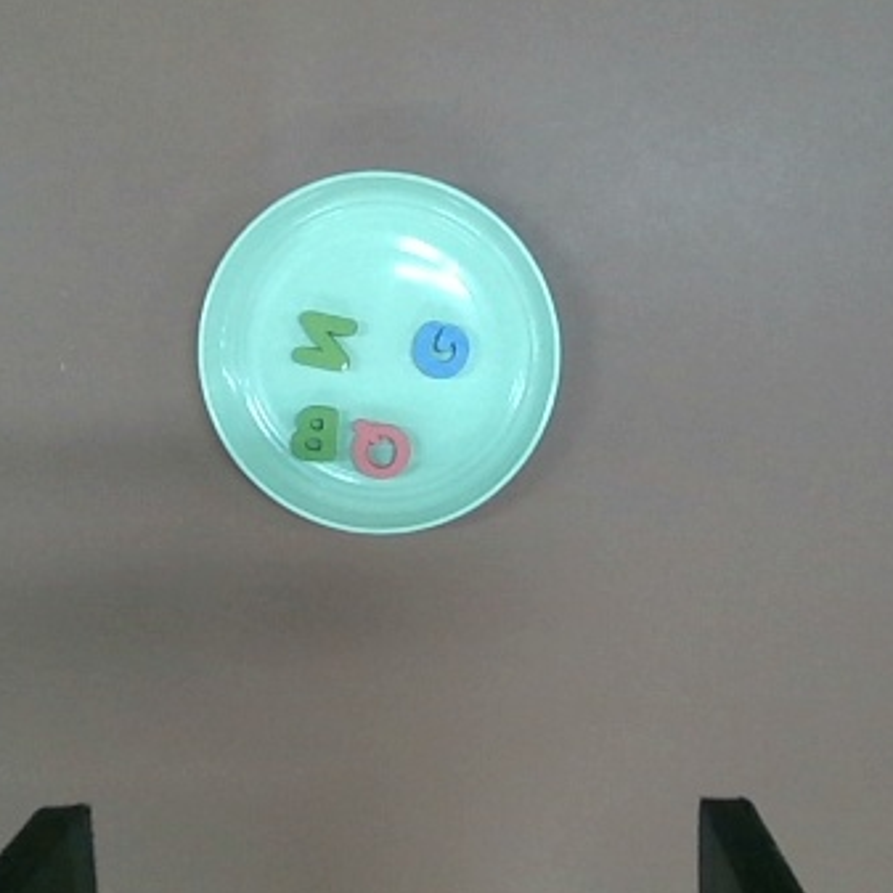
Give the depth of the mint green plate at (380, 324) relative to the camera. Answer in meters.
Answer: I'd say 0.579 m.
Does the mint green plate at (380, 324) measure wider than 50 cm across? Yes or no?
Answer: no
